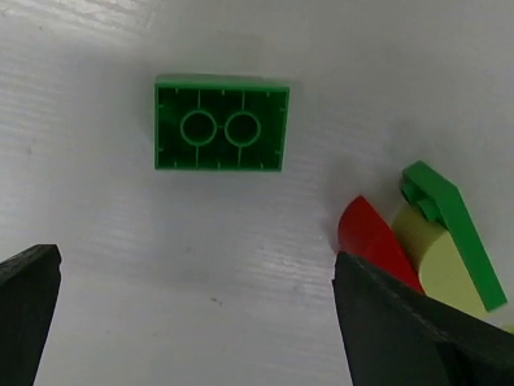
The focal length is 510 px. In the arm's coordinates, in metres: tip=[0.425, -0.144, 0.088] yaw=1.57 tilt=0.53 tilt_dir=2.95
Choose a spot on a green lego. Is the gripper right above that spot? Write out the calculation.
Green lego: at (426, 189)
Going straight down, the gripper lands at: (181, 183)
Error right in the picture ≈ 0.095 m
Error up in the picture ≈ 0.004 m
Picture right, in the arm's axes = (cos(yaw), sin(yaw)) = (cos(1.57), sin(1.57)) = (0.001, 1.000)
Picture up, in the arm's axes = (-sin(yaw), cos(yaw)) = (-1.000, 0.001)
Move = error right * picture right + error up * picture up = 0.095 * (0.001, 1.000) + 0.004 * (-1.000, 0.001) = (-0.004, 0.095) m
Goal = tip + move = (0.425, -0.144) + (-0.004, 0.095) = (0.421, -0.049) m
Distance to move = sqrt((-0.004)^2 + 0.095^2) = 0.095 m
Lined up (within 0.02 m)? 0.095 >= 0.02, so no
